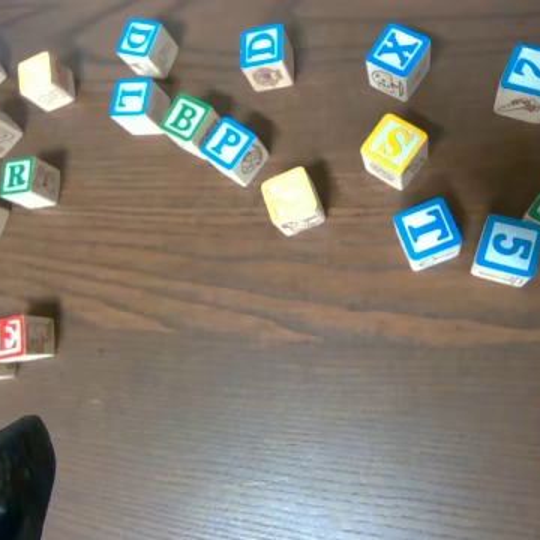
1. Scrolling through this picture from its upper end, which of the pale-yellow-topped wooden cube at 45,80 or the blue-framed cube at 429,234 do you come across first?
the pale-yellow-topped wooden cube
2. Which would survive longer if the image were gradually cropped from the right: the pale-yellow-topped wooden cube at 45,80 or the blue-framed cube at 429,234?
the pale-yellow-topped wooden cube
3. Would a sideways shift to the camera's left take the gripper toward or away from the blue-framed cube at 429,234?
away from
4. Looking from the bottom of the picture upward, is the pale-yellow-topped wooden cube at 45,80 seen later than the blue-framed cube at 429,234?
yes
